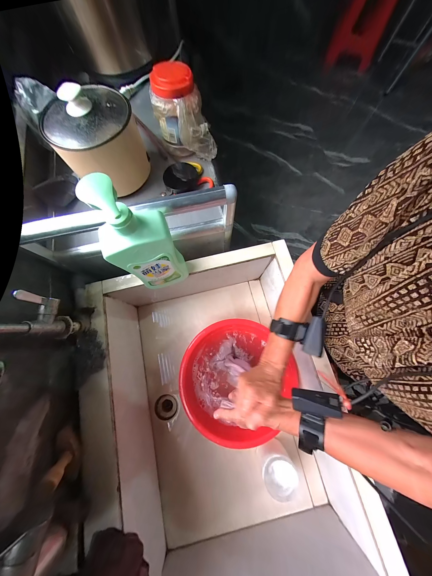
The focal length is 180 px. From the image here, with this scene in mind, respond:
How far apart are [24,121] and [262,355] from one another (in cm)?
74.8

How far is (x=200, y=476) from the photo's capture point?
0.54 meters

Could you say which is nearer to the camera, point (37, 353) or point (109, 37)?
point (37, 353)

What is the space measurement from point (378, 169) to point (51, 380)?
2.90m

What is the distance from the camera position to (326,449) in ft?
0.92

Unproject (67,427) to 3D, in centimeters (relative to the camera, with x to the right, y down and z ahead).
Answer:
(-29.9, 28.1, 36.5)

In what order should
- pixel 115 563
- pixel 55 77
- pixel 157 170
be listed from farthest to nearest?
pixel 55 77
pixel 157 170
pixel 115 563

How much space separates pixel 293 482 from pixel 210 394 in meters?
0.27

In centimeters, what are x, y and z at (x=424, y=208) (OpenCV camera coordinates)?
(19.3, -7.4, 16.8)

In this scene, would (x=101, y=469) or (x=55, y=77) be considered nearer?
(x=101, y=469)

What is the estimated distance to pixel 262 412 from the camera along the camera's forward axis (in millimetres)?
300

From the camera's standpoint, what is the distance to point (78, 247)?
1.359 ft

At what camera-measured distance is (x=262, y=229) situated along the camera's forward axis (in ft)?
5.00

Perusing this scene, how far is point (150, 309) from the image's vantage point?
24.85 inches

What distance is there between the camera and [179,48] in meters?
0.62

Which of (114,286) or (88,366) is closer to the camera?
(88,366)

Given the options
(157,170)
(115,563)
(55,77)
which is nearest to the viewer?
(115,563)

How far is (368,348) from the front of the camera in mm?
260

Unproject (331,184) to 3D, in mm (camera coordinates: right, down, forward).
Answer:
(1166, -1040, 1827)

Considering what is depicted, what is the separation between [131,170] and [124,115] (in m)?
0.10

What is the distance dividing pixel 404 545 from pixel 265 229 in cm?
176.2

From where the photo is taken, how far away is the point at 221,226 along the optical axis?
43.3 cm

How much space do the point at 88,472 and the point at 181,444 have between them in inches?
11.80
